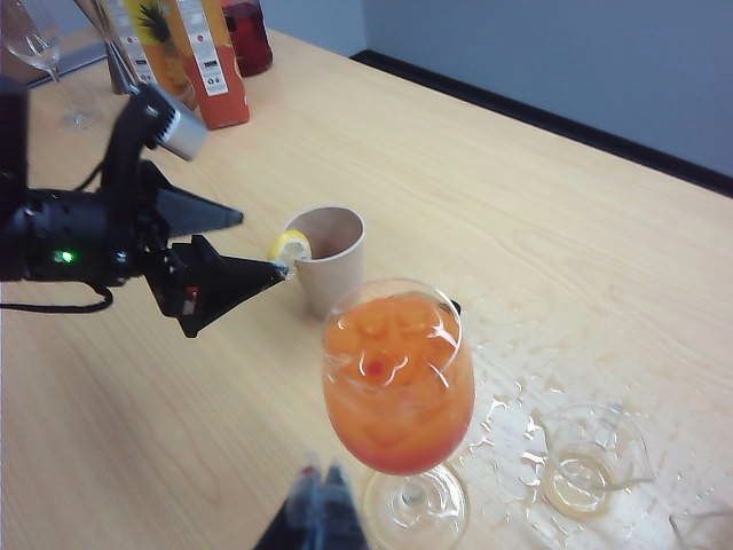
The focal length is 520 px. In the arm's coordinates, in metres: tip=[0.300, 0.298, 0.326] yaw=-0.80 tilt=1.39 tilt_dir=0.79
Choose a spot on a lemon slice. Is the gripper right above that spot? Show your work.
Lemon slice: at (292, 244)
Where the gripper would land: below the image
Gap right in the image ≈ -0.080 m
Gap up in the image ≈ 0.288 m
Image right, in the arm's axes = (cos(yaw), sin(yaw)) = (cos(-0.80), sin(-0.80)) = (0.697, -0.717)
Image up, in the arm's axes = (-sin(yaw), cos(yaw)) = (0.717, 0.697)
Move = gap right · image right + gap up · image up = -0.080 · (0.697, -0.717) + 0.288 · (0.717, 0.697) = (0.151, 0.258) m
Goal = tip + move = (0.300, 0.298) + (0.151, 0.258) = (0.451, 0.556) m
Distance to move = √(0.151² + 0.258²) = 0.299 m
Lined up (within 0.02 m)? 0.299 ≥ 0.02, so no
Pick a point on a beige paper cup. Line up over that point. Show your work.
Beige paper cup: at (332, 266)
Where the gripper would land: below the image
Gap right in the image ≈ -0.047 m
Gap up in the image ≈ 0.277 m
Image right, in the arm's axes = (cos(yaw), sin(yaw)) = (cos(-0.80), sin(-0.80)) = (0.697, -0.717)
Image up, in the arm's axes = (-sin(yaw), cos(yaw)) = (0.717, 0.697)
Move = gap right · image right + gap up · image up = -0.047 · (0.697, -0.717) + 0.277 · (0.717, 0.697) = (0.166, 0.227) m
Goal = tip + move = (0.300, 0.298) + (0.166, 0.227) = (0.466, 0.525) m
Distance to move = √(0.166² + 0.227²) = 0.281 m
Lined up before moving (within 0.02 m)? 0.281 ≥ 0.02, so no
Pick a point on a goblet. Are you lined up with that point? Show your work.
Goblet: at (397, 378)
Where the gripper would land: below the image
Gap right in the image ≈ 0.009 m
Gap up in the image ≈ 0.096 m
Image right, in the arm's axes = (cos(yaw), sin(yaw)) = (cos(-0.80), sin(-0.80)) = (0.697, -0.717)
Image up, in the arm's axes = (-sin(yaw), cos(yaw)) = (0.717, 0.697)
Move = gap right · image right + gap up · image up = 0.009 · (0.697, -0.717) + 0.096 · (0.717, 0.697) = (0.075, 0.060) m
Goal = tip + move = (0.300, 0.298) + (0.075, 0.060) = (0.375, 0.358) m
Distance to move = √(0.075² + 0.060²) = 0.096 m
Lined up (within 0.02 m)? 0.096 ≥ 0.02, so no
